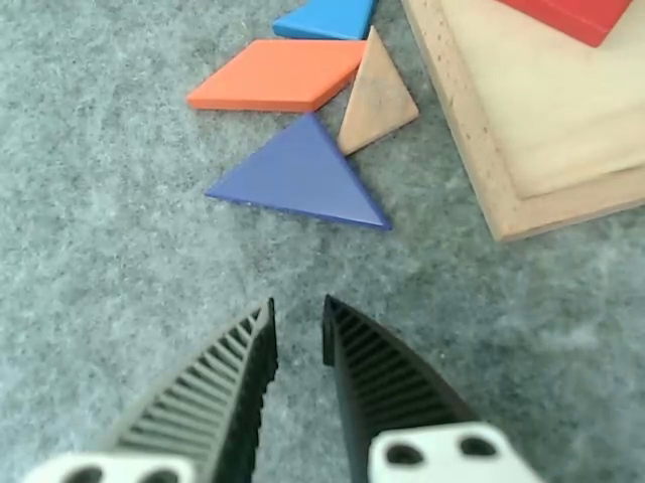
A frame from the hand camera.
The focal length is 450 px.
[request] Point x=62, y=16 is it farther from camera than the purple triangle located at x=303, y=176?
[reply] Yes
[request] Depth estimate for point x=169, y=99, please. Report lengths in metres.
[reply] 0.184 m
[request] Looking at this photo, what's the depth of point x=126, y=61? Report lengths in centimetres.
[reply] 19.2 cm
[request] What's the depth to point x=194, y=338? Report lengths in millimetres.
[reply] 158 mm
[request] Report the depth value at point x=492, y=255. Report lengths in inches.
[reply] 5.9 in
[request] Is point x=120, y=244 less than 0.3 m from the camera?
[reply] Yes
